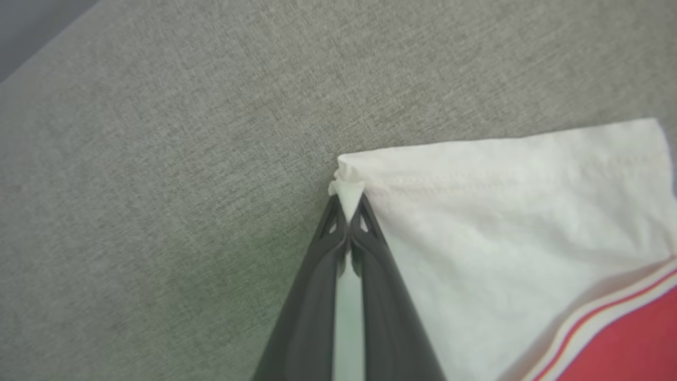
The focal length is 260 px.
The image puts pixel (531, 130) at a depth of 3.6 inches.
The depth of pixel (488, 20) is 3.5 inches.
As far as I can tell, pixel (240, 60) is 3.6 inches from the camera.
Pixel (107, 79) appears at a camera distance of 3.7 inches.
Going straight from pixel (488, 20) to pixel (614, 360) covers 5.7 inches.
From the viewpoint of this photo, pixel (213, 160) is 3.6 inches away.
